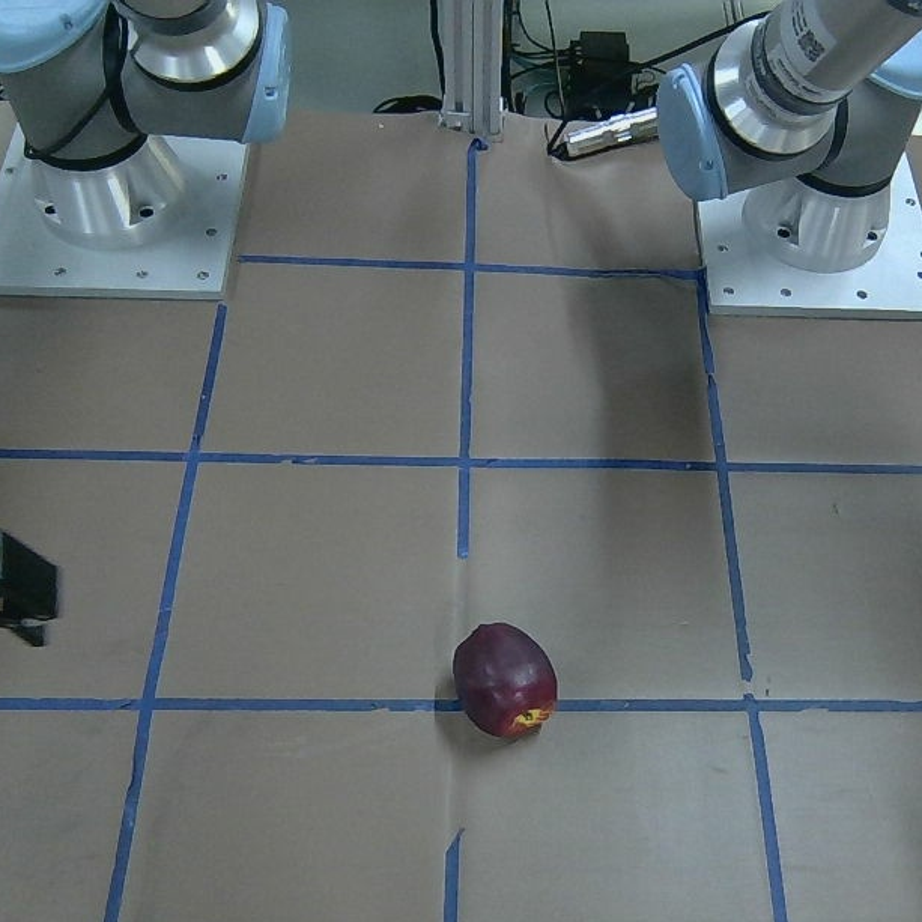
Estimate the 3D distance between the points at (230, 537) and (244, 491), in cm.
5.0
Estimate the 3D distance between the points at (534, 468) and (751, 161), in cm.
32.7
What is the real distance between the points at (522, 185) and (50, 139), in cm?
47.2
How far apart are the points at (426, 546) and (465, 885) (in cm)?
29.5
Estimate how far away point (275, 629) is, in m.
0.88
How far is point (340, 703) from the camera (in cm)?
84.9
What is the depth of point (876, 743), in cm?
85.4
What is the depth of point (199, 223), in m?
1.09
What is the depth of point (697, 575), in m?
0.92
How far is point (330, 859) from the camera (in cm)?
78.7
